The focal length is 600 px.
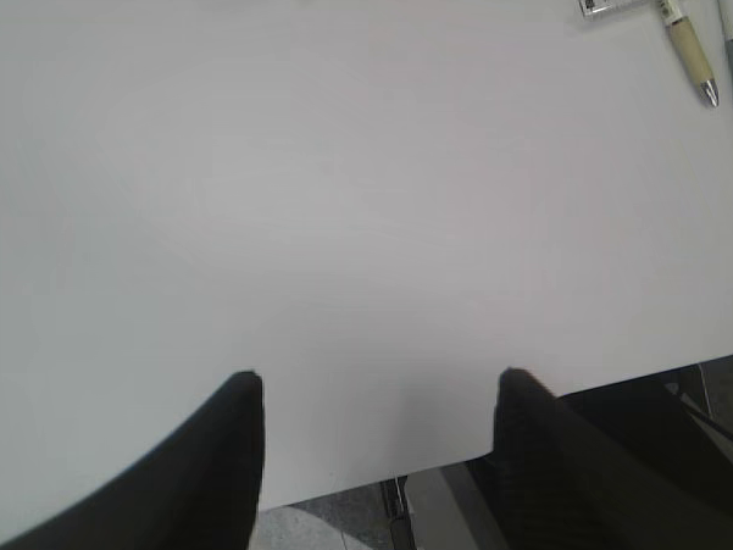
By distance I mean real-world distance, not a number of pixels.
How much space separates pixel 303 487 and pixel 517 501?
27.2cm

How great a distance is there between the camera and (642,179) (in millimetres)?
357

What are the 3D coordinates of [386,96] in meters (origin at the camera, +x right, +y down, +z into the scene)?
(0.011, -0.104, 0.348)

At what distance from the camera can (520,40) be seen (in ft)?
1.148

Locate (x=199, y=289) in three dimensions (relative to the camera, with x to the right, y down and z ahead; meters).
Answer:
(-0.097, 0.008, 0.348)

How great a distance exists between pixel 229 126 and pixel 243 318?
0.112 meters

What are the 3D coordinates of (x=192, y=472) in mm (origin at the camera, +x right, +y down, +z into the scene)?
(-24, 27, 83)

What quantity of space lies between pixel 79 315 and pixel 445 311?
0.691ft

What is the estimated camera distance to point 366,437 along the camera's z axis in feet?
1.171

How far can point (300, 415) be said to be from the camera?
35.4cm

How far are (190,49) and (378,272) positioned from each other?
16.8cm

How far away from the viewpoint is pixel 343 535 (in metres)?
1.123

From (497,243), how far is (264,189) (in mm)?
141

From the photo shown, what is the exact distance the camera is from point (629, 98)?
354 millimetres

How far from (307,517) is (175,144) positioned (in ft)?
3.066

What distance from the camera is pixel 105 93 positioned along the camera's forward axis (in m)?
0.341

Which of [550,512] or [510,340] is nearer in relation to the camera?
[550,512]

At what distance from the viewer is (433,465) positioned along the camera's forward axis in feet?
1.178

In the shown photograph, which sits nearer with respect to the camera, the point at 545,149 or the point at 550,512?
the point at 550,512

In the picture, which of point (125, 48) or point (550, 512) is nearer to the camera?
point (550, 512)

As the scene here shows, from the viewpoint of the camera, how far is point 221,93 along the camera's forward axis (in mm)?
344
